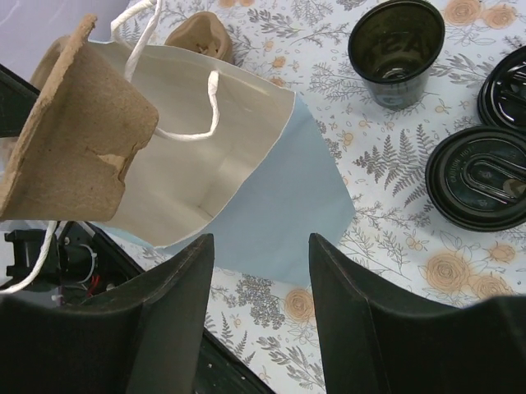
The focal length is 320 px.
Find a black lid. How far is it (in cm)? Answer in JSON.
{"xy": [475, 170], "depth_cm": 26.2}
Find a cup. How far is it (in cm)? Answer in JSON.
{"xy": [397, 40], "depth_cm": 36.9}
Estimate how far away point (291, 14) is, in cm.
48.9
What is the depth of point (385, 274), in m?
0.372
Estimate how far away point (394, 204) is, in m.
0.381
